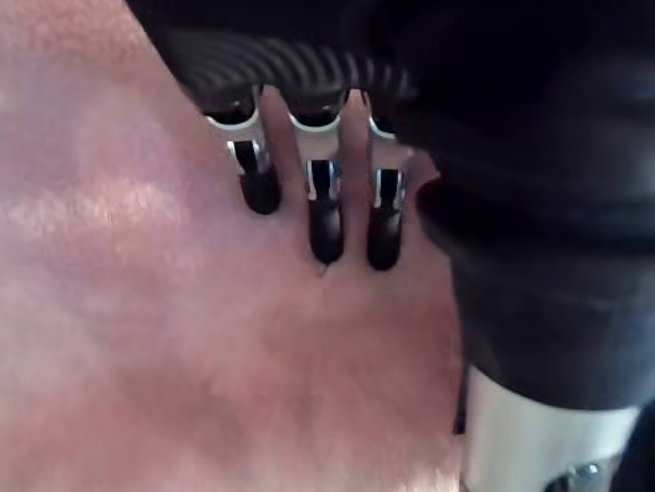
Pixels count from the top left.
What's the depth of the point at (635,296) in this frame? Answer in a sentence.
The point at (635,296) is at a depth of 58 mm.
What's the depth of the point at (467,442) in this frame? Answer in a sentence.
The point at (467,442) is at a depth of 91 mm.
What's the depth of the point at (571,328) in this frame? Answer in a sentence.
The point at (571,328) is at a depth of 62 mm.
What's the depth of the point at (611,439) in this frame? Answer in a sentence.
The point at (611,439) is at a depth of 74 mm.
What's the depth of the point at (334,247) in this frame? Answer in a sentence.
The point at (334,247) is at a depth of 171 mm.
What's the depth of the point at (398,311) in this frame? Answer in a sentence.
The point at (398,311) is at a depth of 176 mm.
